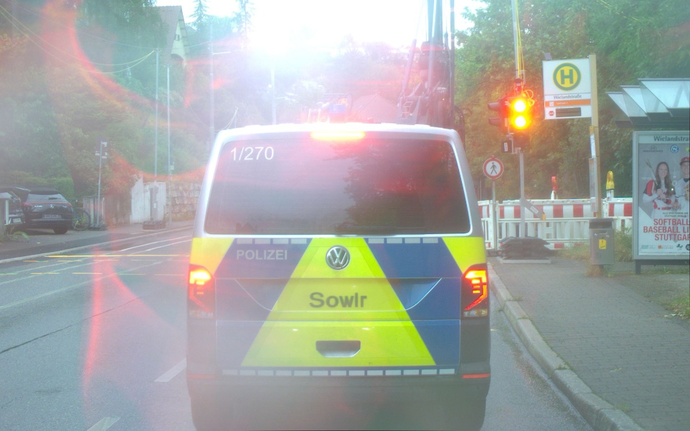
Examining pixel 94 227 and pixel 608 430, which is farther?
pixel 94 227

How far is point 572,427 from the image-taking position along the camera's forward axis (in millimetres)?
8096

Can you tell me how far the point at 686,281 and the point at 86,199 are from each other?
26.9 metres

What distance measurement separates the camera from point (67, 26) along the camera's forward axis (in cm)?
4876

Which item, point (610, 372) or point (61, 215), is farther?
point (61, 215)

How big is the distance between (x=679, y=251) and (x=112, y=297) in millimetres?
8622

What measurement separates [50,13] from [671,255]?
31428mm

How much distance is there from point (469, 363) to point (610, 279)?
11.9 m

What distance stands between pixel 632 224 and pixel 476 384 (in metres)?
17.0

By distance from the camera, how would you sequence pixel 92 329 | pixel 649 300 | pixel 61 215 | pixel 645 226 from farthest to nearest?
pixel 61 215
pixel 645 226
pixel 649 300
pixel 92 329

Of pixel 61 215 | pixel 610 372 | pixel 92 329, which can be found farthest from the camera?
pixel 61 215

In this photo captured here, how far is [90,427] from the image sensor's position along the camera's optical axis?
26.6ft

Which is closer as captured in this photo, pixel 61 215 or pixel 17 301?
pixel 17 301

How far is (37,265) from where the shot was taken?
77.3ft

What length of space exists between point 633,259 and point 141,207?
2730 cm

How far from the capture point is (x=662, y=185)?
19.0 meters

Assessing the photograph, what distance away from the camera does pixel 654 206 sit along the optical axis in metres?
19.0

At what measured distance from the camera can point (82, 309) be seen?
15.4m

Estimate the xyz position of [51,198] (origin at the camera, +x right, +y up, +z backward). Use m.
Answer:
(-8.68, 0.38, -36.76)

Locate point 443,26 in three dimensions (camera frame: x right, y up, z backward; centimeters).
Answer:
(474, 864, -5808)

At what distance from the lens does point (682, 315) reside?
13720 mm

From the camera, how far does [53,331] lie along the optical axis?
43.6 ft

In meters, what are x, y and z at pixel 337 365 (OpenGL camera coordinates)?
(-0.03, -0.87, -6.96)
